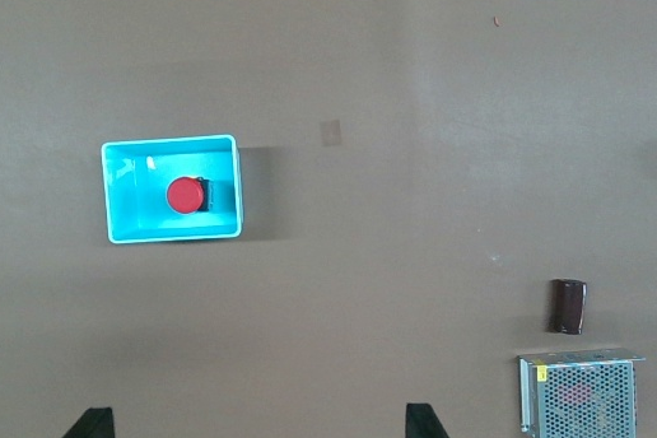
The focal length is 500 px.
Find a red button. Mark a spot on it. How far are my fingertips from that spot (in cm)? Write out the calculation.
Where the fingertips would meet: pixel (263, 417), depth ≈ 16.4 cm
Red button: pixel (186, 196), depth ≈ 51.7 cm
Forward = object depth - fingertip depth = 51.7 - 16.4 = 35.3 cm
Right of the fingertips ≈ -10.2 cm
Down from the fingertips ≈ -9.8 cm
Straight-line distance = sqrt(forward^2 + right^2 + down^2) = sqrt(35.3^2 + (-10.2)^2 + (-9.8)^2) = 38.0 cm
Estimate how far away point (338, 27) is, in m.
0.573
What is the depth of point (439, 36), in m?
0.570
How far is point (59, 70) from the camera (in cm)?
58.7
